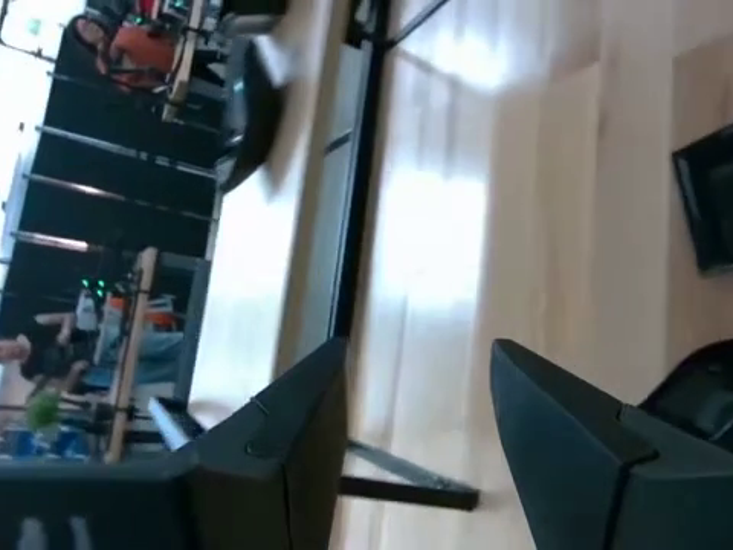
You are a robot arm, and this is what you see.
What's the depth of pixel 219,291 in this frame?
A: 1.4 feet
B: 6.0 feet
C: 2.9 feet
A
How far into the scene is pixel 34,185, counting from the camera?
A: 11.5 feet
B: 5.9 feet
A
I want to know how far pixel 422,281 is from the camera.
A: 0.2 feet
B: 1.4 feet
C: 0.7 feet
D: 0.3 feet
B
depth from camera for pixel 93,110
A: 23.0 feet
B: 11.8 feet
B
I'd like to know the distance between pixel 34,185 and pixel 93,110.
A: 3.9 feet
B: 2.2 feet
C: 1.3 feet
B
How far into the scene is pixel 104,167, counting from the camera?
A: 7.4 feet
B: 2.8 feet
C: 4.6 feet
D: 12.0 feet
D
Distance of pixel 457,457 from the lens?
A: 0.3 feet
B: 0.2 feet
C: 0.6 feet
D: 1.1 feet
D
